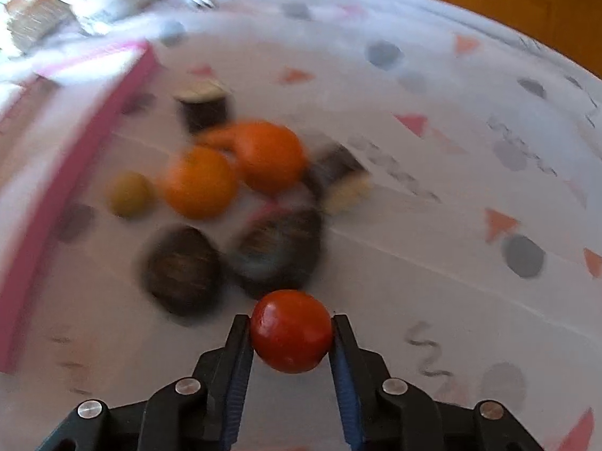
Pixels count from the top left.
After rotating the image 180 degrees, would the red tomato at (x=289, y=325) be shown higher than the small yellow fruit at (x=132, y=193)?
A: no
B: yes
B
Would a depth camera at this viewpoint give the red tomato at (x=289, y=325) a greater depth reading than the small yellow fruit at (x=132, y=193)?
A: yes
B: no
B
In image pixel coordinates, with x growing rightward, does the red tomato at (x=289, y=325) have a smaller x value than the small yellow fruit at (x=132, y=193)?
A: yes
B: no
B
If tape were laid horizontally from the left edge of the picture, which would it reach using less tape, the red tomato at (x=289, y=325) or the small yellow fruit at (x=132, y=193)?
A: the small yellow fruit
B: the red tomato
A
